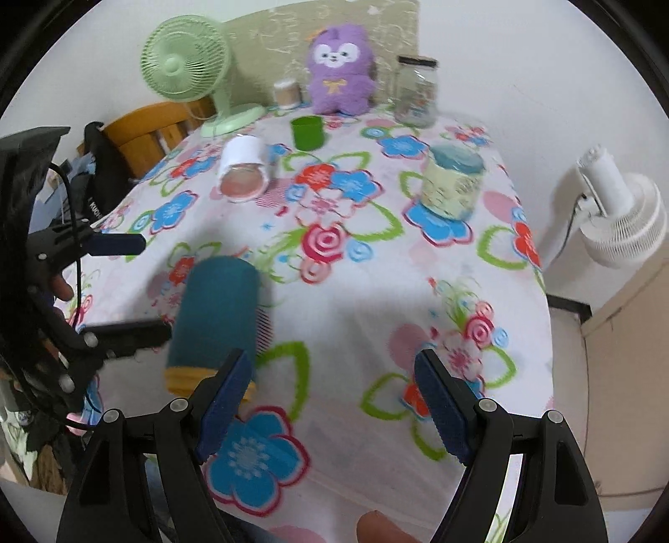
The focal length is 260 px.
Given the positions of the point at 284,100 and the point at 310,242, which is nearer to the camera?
the point at 310,242

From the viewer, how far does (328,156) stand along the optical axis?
350 mm

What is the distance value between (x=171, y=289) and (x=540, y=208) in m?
0.883

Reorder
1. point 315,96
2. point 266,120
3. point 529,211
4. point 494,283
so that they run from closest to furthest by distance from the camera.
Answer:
point 494,283, point 315,96, point 266,120, point 529,211

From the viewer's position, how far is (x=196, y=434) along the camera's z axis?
0.061 metres

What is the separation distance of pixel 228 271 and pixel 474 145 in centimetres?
44.3

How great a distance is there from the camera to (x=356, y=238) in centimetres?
25.2

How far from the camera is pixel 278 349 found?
197mm

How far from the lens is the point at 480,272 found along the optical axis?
0.712 ft

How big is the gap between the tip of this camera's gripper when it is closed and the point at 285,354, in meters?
0.077

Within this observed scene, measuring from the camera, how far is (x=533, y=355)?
16.7cm

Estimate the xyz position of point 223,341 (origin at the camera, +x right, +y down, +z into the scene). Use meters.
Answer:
(-0.071, 0.037, 0.155)

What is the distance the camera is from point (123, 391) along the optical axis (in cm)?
17.9

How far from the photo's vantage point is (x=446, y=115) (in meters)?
0.438

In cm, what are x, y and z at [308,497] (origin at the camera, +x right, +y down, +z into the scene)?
(-1.7, 14.7, 13.2)

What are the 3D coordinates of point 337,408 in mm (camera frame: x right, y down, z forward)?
(3, 88, 168)

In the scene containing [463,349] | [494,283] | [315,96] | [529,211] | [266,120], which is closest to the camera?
[463,349]

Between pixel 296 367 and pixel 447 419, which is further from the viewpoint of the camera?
pixel 296 367

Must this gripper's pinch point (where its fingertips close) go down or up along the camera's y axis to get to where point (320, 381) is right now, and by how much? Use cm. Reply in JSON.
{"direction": "down", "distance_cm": 3.5}

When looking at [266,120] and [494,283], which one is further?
[266,120]

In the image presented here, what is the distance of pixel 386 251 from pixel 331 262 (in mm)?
54

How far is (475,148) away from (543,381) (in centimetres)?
38.1

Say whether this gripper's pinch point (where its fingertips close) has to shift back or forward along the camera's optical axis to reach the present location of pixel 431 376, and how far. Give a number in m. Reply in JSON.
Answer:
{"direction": "back", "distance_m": 0.034}

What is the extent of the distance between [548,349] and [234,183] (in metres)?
0.383

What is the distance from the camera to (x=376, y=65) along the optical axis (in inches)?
16.12

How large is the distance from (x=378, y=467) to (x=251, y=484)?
9.2cm

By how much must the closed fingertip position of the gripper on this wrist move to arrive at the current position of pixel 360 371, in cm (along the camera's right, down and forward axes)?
(1.9, 2.7, 5.2)
